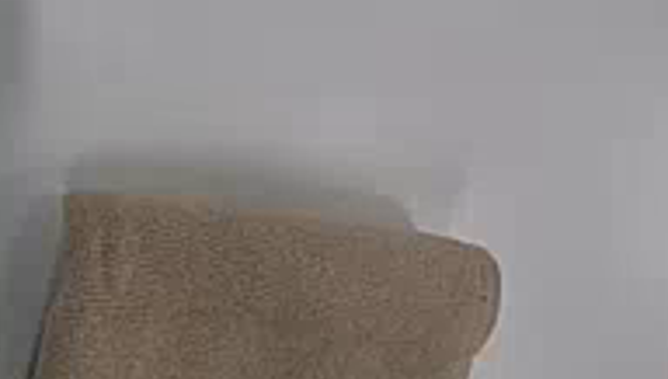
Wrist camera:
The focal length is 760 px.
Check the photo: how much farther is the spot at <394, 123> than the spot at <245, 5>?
Approximately 5.6 centimeters
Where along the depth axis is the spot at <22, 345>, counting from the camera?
Approximately 24.8 centimeters
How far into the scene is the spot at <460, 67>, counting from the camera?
Approximately 32.9 centimeters
